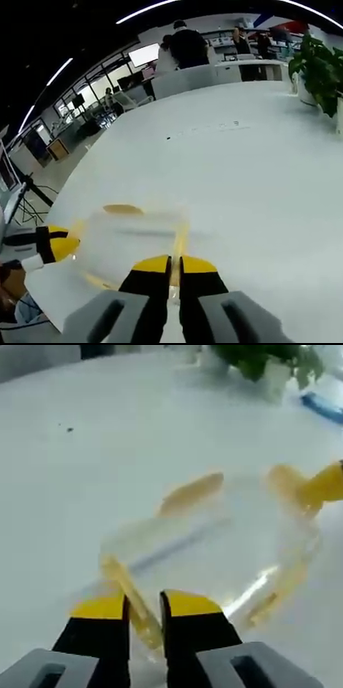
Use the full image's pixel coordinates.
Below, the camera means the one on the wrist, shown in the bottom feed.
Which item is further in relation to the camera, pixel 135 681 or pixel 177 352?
pixel 177 352

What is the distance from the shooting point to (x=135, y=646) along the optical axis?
6.69 inches

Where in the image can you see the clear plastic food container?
(208, 549)

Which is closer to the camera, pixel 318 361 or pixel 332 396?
pixel 318 361

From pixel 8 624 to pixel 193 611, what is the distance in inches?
7.16

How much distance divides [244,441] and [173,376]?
396 mm

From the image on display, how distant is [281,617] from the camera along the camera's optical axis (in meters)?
0.195

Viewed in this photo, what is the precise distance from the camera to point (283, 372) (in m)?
0.501

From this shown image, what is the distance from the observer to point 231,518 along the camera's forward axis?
0.912ft

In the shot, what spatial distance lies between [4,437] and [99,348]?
3497 millimetres

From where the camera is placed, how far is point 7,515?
9.45 inches

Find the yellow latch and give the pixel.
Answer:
[144,623]

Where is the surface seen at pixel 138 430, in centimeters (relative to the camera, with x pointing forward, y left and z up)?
(38.7, 5.7, 15.0)

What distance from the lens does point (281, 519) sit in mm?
276

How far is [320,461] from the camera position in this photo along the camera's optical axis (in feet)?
1.248

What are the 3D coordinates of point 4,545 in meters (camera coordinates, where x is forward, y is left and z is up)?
(0.214, 0.184, -0.039)

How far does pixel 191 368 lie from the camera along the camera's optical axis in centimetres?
72.0

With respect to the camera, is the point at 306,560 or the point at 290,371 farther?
the point at 290,371

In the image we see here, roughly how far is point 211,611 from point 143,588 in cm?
12.1

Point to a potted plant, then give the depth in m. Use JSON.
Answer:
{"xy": [262, 345], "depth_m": 0.453}

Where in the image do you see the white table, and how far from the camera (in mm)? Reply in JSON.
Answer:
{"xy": [3, 505], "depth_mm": 250}
